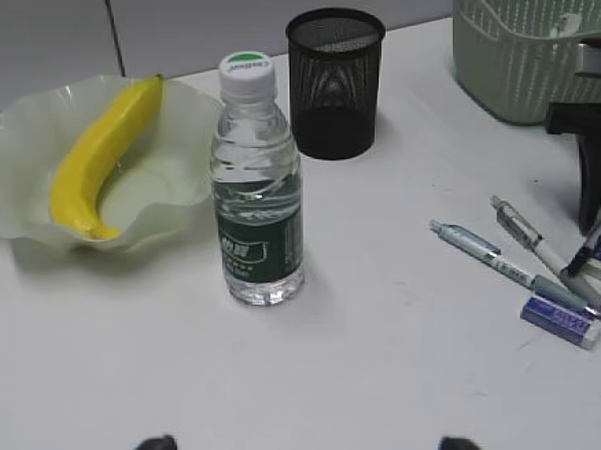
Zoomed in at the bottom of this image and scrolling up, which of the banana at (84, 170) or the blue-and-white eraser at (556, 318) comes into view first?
the blue-and-white eraser
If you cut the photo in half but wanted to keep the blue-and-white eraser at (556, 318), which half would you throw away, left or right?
left
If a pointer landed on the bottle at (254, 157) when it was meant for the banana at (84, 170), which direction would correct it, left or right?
left
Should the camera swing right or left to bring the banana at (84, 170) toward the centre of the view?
left
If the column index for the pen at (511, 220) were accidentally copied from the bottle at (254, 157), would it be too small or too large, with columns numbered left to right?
too small
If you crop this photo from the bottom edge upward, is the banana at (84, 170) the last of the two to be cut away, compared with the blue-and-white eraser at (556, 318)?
yes
